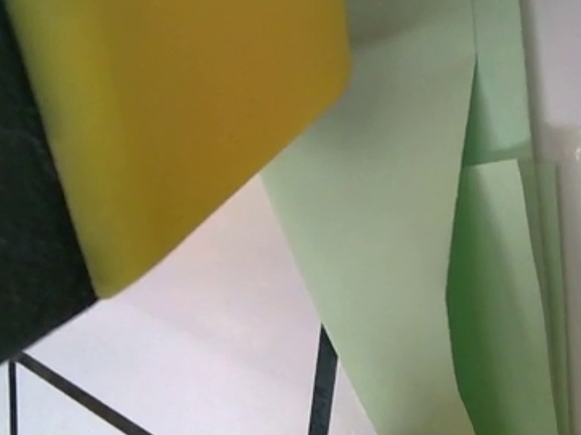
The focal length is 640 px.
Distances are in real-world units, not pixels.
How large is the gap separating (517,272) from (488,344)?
1.0 cm

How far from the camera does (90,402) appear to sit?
146mm

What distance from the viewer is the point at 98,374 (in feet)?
0.468

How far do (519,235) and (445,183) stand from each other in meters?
0.012

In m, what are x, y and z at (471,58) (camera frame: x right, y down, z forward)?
(0.022, -0.020, 0.078)

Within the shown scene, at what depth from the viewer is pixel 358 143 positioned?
9.0 cm

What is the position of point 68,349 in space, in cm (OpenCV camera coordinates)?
(-5.1, 3.0, 15.0)

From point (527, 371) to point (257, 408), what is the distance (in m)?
0.051

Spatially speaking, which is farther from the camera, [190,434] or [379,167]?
[190,434]

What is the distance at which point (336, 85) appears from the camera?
0.231ft

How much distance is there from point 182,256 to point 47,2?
78 mm

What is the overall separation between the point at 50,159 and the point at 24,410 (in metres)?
0.142

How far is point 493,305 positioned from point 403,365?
0.017 metres

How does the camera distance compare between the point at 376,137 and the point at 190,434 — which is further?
the point at 190,434

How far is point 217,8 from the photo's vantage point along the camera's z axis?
5.5cm

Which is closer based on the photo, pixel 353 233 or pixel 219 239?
pixel 353 233

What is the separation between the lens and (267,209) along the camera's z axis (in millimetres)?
104

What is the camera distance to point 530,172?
74mm

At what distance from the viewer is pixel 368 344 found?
0.301 feet

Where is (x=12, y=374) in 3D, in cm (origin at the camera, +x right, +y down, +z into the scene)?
(-7.2, 4.1, 17.0)

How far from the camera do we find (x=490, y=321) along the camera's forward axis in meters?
0.078

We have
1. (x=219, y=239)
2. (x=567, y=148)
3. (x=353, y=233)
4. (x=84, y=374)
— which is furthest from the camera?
(x=84, y=374)

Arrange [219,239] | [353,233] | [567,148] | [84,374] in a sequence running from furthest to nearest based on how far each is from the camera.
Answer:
[84,374], [219,239], [353,233], [567,148]
